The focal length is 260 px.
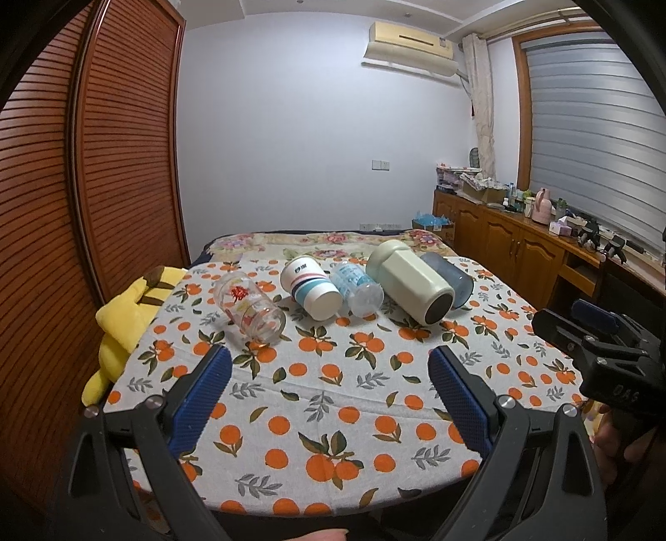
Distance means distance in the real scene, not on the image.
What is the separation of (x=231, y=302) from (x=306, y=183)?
203.3 centimetres

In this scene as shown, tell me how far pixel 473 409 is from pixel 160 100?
1.406 meters

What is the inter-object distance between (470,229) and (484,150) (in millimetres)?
810

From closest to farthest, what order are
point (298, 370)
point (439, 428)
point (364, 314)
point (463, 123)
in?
point (439, 428) < point (298, 370) < point (364, 314) < point (463, 123)

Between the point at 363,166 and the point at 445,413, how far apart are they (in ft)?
7.402

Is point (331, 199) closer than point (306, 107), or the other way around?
point (306, 107)

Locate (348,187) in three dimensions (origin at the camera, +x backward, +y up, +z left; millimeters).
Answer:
(-2227, 815, -152)

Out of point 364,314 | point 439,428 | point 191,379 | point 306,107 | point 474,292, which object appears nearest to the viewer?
point 191,379

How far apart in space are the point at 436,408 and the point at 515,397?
0.359ft

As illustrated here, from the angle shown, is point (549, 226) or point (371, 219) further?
point (371, 219)

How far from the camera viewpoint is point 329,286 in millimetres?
347

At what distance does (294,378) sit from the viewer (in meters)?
0.265

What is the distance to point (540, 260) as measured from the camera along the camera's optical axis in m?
1.144

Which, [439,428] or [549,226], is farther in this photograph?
[549,226]

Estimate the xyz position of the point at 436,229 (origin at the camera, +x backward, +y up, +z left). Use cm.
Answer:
(-199.1, 39.5, -87.2)

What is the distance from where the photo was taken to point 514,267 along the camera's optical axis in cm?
138.4

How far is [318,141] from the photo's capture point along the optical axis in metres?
2.000

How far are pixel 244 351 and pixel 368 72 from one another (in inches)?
96.80

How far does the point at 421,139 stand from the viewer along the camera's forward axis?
210.1 cm

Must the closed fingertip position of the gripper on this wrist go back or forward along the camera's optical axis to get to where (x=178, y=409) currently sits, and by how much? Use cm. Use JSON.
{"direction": "back", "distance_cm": 6.7}

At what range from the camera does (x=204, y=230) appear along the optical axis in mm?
2166

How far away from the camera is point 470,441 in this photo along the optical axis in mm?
65

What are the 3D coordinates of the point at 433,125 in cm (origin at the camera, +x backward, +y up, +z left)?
(-204.7, 147.7, -99.9)

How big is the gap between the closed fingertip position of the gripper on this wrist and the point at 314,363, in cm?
17.0

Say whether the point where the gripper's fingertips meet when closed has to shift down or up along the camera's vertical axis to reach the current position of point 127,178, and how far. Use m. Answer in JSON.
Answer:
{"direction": "up", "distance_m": 0.400}

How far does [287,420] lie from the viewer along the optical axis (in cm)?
21.5

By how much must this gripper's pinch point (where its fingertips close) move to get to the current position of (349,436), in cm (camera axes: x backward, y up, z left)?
(-7.1, -11.1, -1.7)
